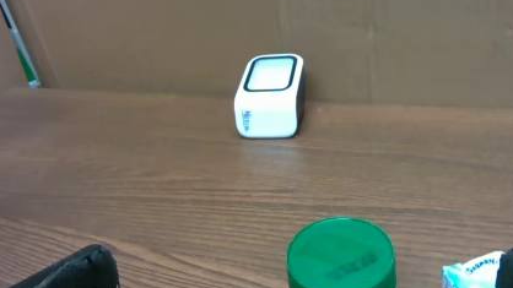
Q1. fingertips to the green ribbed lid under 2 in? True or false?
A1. False.

